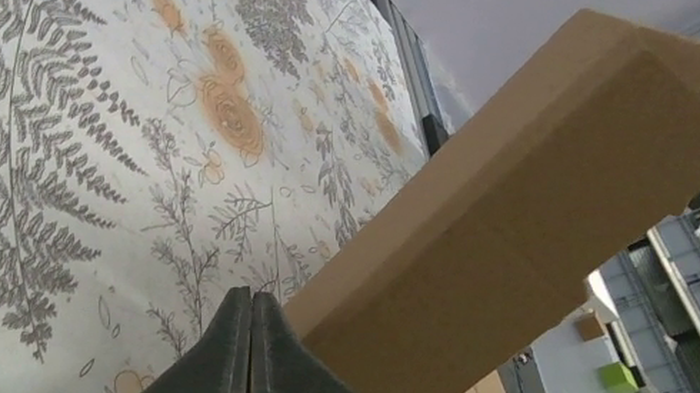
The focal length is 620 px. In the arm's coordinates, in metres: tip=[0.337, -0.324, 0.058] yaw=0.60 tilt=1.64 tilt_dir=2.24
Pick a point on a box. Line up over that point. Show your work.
Box: at (600, 140)
Where the gripper would land: (133, 371)
Gap right in the image ≈ 0.017 m
Gap up in the image ≈ 0.008 m
Image right, in the arm's axes = (cos(yaw), sin(yaw)) = (cos(0.60), sin(0.60)) = (0.825, 0.565)
Image up, in the arm's axes = (-sin(yaw), cos(yaw)) = (-0.565, 0.825)
Move = gap right · image right + gap up · image up = 0.017 · (0.825, 0.565) + 0.008 · (-0.565, 0.825) = (0.010, 0.016) m
Target = tip + move = (0.337, -0.324) + (0.010, 0.016) = (0.347, -0.308) m
Distance to move = √(0.010² + 0.016²) = 0.019 m
Lined up before moving (within 0.02 m)? 0.019 < 0.02, so yes
